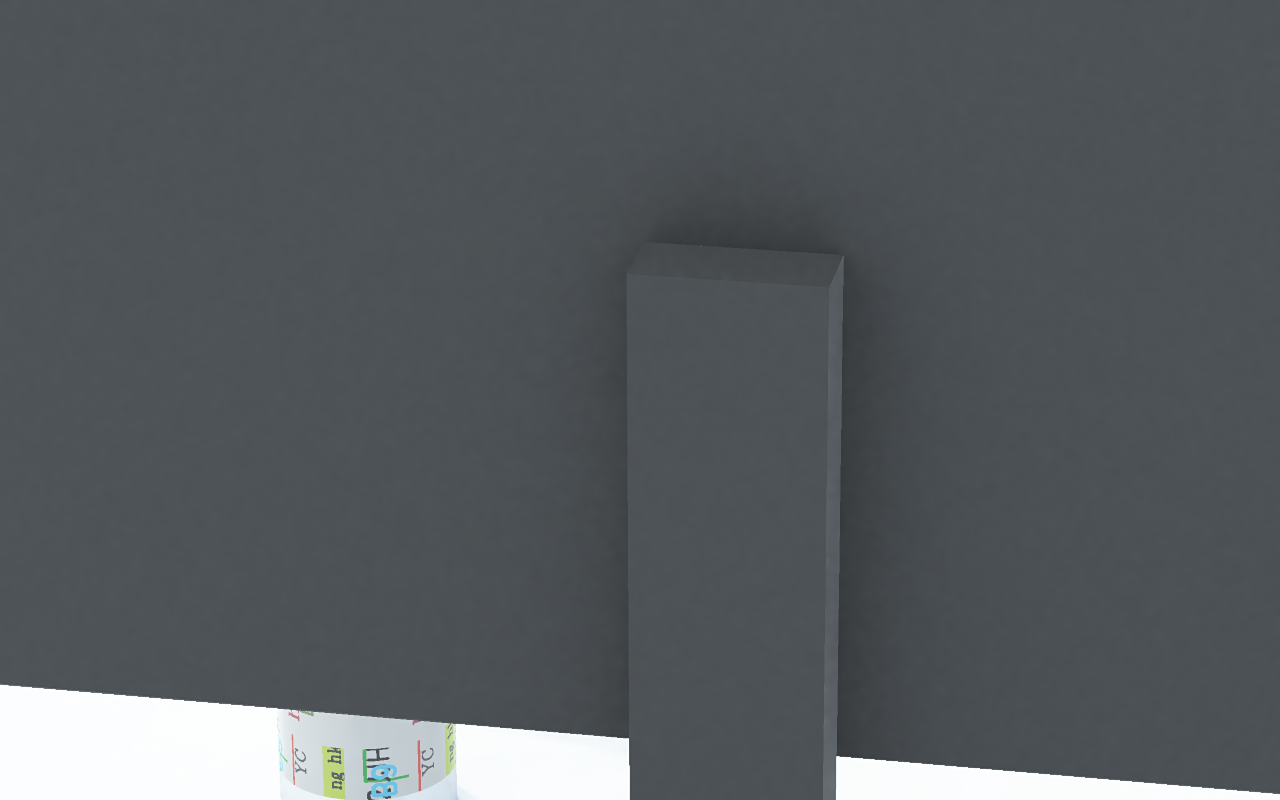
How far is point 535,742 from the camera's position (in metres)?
1.57

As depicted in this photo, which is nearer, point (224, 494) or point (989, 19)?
point (989, 19)

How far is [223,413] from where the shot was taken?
1.28 m

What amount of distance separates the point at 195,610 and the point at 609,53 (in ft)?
0.71

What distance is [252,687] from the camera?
1.31 meters

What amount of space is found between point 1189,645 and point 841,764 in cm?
32.5

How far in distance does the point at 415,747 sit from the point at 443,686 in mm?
205

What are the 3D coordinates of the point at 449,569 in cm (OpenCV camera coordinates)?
(-5.4, 4.8, 128.1)

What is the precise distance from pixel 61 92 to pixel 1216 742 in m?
0.37

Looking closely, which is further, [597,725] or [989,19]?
[597,725]

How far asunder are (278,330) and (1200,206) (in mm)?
261

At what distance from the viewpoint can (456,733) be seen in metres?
1.58

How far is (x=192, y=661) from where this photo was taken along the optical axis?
130.9cm

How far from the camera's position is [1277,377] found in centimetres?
121.1

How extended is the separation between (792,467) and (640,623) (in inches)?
2.58

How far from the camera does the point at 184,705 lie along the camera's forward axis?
1599 mm

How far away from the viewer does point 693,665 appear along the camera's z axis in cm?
124.8

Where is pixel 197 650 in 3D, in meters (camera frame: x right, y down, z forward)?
(-0.128, 0.073, 1.307)

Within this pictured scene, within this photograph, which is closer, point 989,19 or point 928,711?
point 989,19

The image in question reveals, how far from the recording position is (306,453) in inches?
50.25

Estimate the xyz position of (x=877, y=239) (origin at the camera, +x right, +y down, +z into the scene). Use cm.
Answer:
(6.4, -4.3, 121.8)
